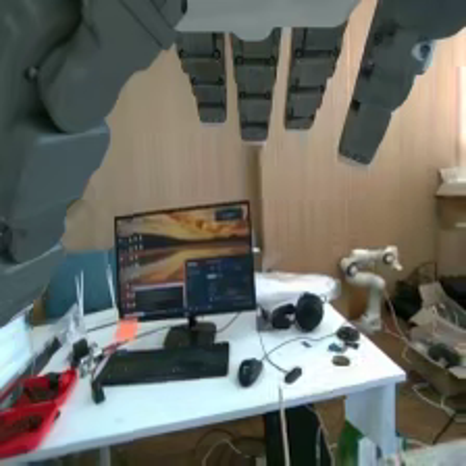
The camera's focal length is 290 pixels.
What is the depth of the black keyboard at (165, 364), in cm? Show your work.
Physical span ≈ 43.7 cm
Endpoints: (99, 370), (228, 359)
Span in the image = sqrt((228 - 99)^2 + (370 - 359)^2) = 129 px
Distance = focal length * physical span / span in the image = 290 * 43.7 / 129 = 98.2 cm
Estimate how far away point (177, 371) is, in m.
0.92
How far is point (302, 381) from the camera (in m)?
0.83
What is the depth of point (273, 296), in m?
1.15
